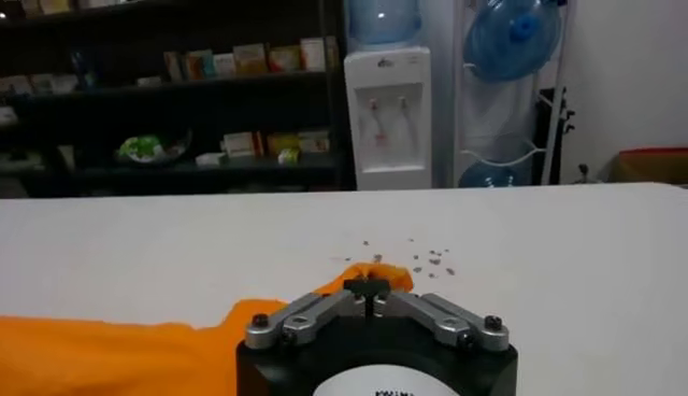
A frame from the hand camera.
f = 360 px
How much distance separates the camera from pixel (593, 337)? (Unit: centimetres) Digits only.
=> 24.3
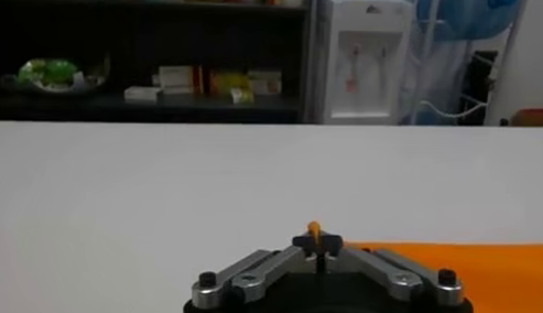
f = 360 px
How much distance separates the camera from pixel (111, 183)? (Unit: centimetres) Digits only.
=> 36.7
